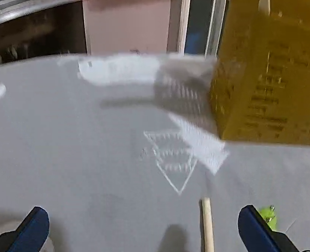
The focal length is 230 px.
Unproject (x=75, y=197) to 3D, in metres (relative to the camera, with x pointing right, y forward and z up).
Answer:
(-0.060, 0.160, -0.053)

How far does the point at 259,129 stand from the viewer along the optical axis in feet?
0.69

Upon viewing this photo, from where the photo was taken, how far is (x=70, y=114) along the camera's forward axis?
0.23 m

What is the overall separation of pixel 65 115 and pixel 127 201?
11.4cm

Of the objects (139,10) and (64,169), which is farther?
(139,10)

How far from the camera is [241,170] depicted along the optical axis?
0.633ft

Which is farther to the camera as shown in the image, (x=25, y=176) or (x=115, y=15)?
(x=115, y=15)

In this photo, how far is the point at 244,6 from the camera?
0.16 metres

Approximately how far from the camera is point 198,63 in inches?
12.40

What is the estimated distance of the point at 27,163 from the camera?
0.582 ft

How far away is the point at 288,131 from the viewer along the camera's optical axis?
0.698 ft

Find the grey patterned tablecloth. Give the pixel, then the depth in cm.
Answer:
(75, 161), 18.5 cm

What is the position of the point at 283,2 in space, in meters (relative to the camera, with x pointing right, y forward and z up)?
(0.135, 0.189, 0.131)

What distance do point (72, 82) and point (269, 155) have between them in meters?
0.23

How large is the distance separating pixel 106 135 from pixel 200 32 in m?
1.40

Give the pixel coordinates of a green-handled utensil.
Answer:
(269, 217)

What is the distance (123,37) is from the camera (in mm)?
1097

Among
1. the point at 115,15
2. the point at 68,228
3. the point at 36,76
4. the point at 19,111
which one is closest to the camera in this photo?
the point at 68,228

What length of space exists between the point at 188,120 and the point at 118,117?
7.0cm

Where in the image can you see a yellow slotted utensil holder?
[288, 82]

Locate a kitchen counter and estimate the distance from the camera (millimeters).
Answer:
(52, 4), 709 millimeters
